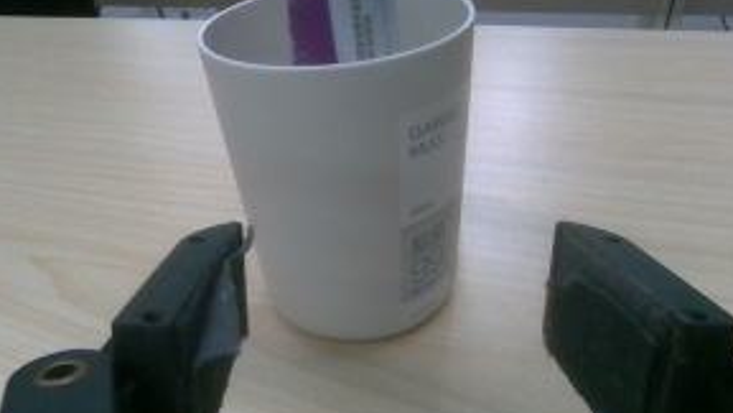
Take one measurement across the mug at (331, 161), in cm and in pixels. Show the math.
Real size ≈ 6.6 cm
Opposite edges: (232, 161), (464, 161)
Apparent size = 464 - 232 = 232 px
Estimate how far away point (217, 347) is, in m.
0.081
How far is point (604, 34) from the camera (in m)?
0.407
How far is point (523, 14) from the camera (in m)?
1.516
